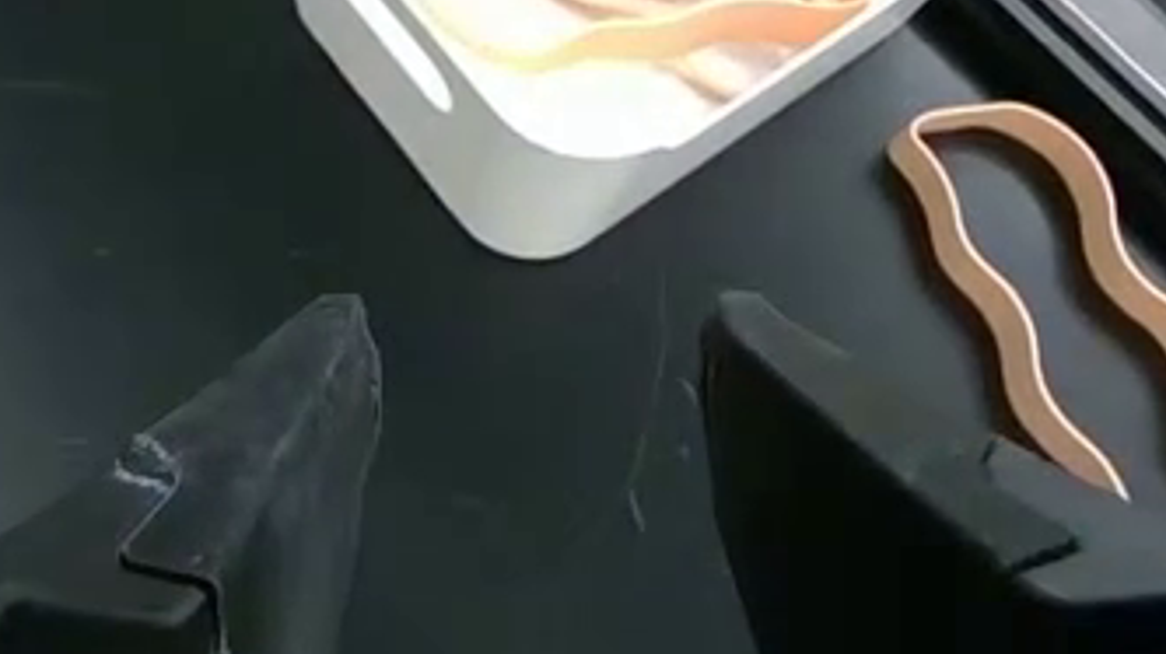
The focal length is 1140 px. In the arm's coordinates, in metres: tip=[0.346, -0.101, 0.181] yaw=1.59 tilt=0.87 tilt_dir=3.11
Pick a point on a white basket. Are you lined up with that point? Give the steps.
White basket: pixel (379, 29)
Spot straight below the gripper: (436, 617)
Error right in the image ≈ -0.019 m
Error up in the image ≈ 0.129 m
Image right, in the arm's axes = (cos(yaw), sin(yaw)) = (cos(1.59), sin(1.59)) = (-0.019, 1.000)
Image up, in the arm's axes = (-sin(yaw), cos(yaw)) = (-1.000, -0.019)
Move = error right × image right + error up × image up = -0.019 × (-0.019, 1.000) + 0.129 × (-1.000, -0.019) = (-0.129, -0.021) m
Goal = tip + move = (0.346, -0.101) + (-0.129, -0.021) = (0.217, -0.122) m
Distance to move = √((-0.129)² + (-0.021)²) = 0.131 m
Lined up (within 0.02 m)? 0.131 ≥ 0.02, so no
